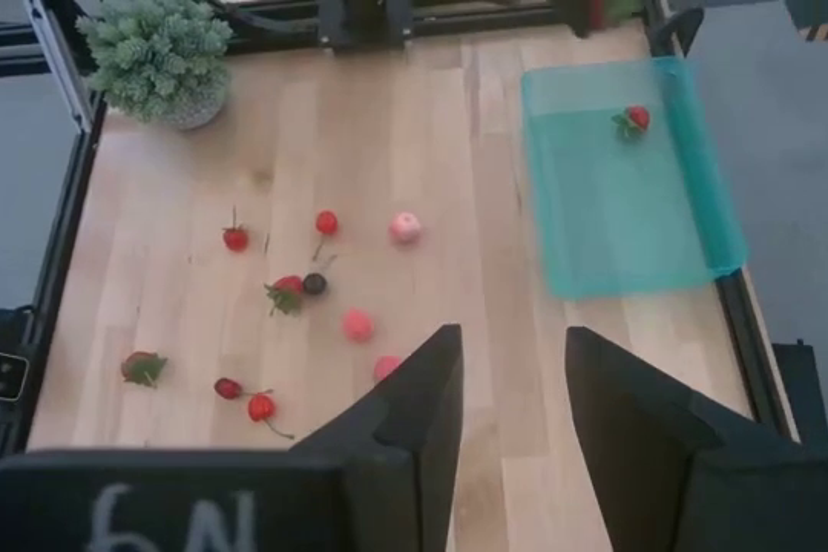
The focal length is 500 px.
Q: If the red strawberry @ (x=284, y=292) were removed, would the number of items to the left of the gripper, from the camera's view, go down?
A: yes
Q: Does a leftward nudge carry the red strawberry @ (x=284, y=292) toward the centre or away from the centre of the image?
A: away from the centre
